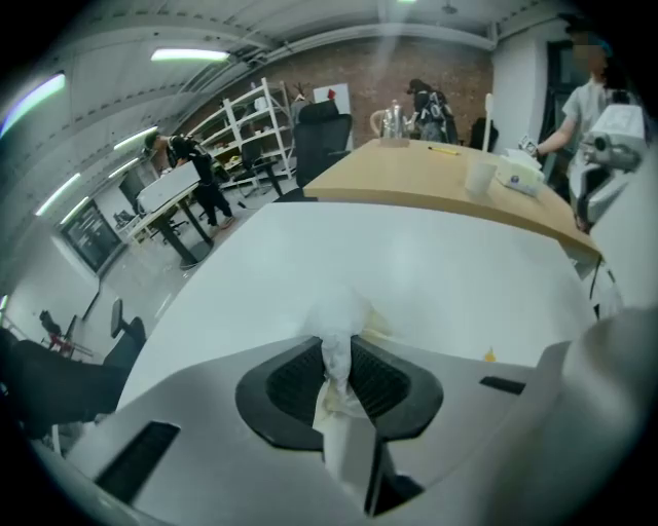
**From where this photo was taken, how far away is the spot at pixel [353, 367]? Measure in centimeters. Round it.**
10 centimeters.

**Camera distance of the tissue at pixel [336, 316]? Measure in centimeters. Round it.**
12 centimeters.

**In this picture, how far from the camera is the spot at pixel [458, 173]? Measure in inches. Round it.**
14 inches.

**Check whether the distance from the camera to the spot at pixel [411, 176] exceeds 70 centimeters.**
No.

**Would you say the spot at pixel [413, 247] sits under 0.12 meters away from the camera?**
No.

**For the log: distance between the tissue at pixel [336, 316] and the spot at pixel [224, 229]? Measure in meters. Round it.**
2.45 meters.

